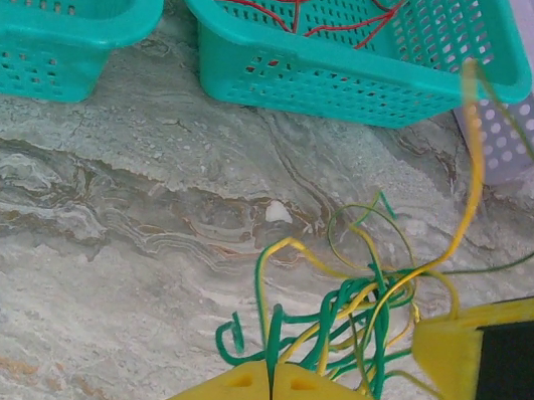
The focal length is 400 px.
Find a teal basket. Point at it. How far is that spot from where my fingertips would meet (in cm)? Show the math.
Where the fingertips would meet: at (270, 387), depth ≈ 9.3 cm
Teal basket: at (393, 82), depth ≈ 24.0 cm
Forward = object depth - fingertip depth = 24.0 - 9.3 = 14.7 cm
Right of the fingertips ≈ 7.7 cm
Down from the fingertips ≈ -13.0 cm
Distance = √(forward² + right² + down²) = √(14.7² + 7.7² + (-13.0)²) = 21.1 cm
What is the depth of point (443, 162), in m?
0.39
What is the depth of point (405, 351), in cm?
28.3
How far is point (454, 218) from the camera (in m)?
0.37
